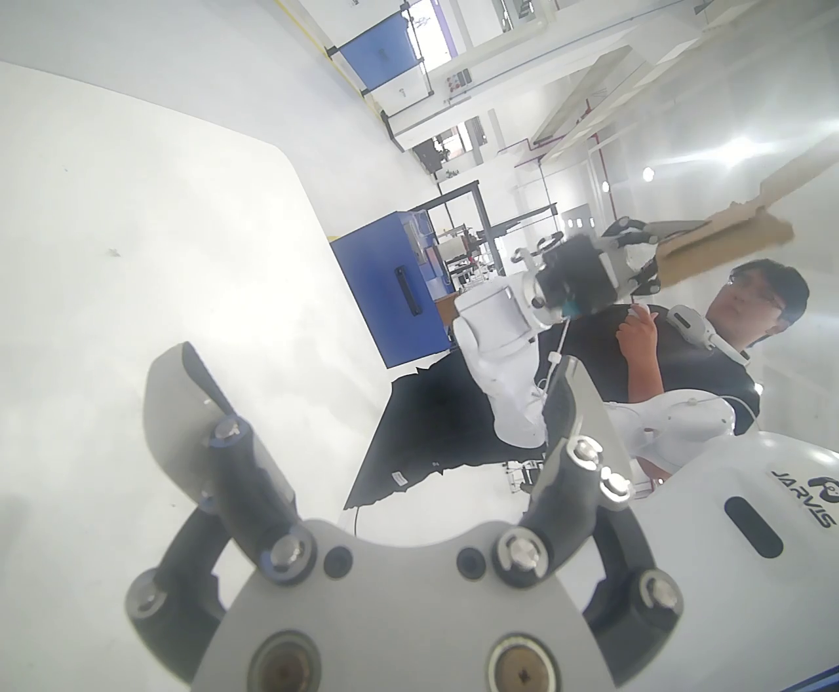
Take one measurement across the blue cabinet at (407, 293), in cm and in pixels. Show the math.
Actual size ≈ 40.1 cm
Endpoints: (375, 221), (435, 354)
Size in the image = √((435 - 375)² + (354 - 221)²) = 146 px
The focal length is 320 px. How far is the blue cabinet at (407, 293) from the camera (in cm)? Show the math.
Depth = focal length · actual size / size in the image = 320 · 40.1 / 146 = 87.9 cm
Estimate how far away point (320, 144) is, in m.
2.749
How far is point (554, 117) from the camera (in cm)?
632.8
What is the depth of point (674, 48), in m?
3.869
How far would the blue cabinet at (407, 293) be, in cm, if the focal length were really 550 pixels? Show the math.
Depth = focal length · actual size / size in the image = 550 · 40.1 / 146 = 151.1 cm
